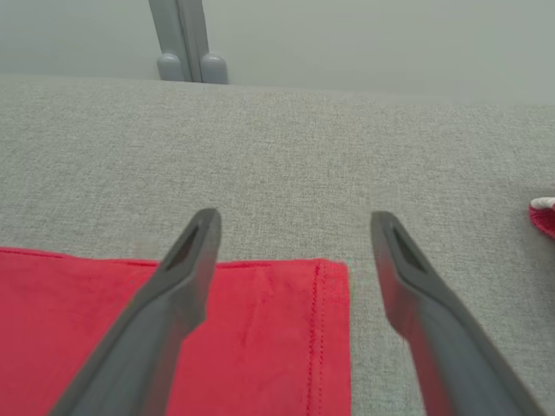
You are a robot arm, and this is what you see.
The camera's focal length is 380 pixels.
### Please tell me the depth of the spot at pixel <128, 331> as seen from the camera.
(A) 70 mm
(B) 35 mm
(A)

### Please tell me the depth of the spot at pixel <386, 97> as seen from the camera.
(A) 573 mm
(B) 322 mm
(B)

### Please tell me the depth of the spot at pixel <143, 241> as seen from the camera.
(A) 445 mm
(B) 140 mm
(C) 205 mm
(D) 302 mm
(C)

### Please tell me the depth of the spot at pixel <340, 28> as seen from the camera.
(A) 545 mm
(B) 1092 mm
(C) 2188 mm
(A)

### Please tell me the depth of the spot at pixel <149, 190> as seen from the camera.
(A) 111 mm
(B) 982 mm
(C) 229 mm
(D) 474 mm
(C)

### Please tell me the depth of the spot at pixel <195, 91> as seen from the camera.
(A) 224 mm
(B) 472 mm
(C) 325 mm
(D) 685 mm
(C)

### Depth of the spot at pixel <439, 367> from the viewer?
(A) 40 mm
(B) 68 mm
(B)

